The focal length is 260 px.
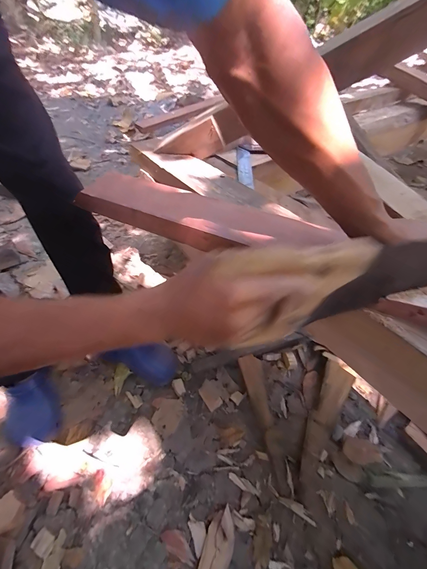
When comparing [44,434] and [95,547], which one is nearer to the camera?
[95,547]

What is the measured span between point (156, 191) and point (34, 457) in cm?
65.8

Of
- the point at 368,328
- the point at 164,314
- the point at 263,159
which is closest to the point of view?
the point at 164,314

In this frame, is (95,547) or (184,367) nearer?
(95,547)

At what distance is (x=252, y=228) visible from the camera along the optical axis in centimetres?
37.7

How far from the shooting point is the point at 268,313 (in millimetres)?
271

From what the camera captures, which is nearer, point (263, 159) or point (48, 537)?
point (48, 537)

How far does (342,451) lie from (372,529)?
13.2cm

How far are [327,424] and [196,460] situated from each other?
0.32m

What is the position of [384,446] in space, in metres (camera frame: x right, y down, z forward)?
(0.405, 0.384, 0.618)

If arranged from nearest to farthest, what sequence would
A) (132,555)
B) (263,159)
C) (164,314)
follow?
(164,314), (132,555), (263,159)

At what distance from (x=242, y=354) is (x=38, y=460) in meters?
0.55

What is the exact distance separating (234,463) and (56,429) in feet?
1.41

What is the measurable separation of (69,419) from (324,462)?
61.9 centimetres

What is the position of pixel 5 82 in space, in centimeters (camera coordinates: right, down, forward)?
(-30.1, -29.3, 37.9)

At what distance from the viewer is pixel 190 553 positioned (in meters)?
0.50

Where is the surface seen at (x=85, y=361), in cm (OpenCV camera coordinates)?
(-37.2, 22.3, 75.7)

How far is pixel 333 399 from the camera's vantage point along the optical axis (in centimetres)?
67.3

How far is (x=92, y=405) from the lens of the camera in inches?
26.52

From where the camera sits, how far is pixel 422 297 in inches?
11.67

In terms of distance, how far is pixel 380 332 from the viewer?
0.31 meters

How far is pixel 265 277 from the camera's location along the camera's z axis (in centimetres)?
23.9

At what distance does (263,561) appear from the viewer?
1.607ft
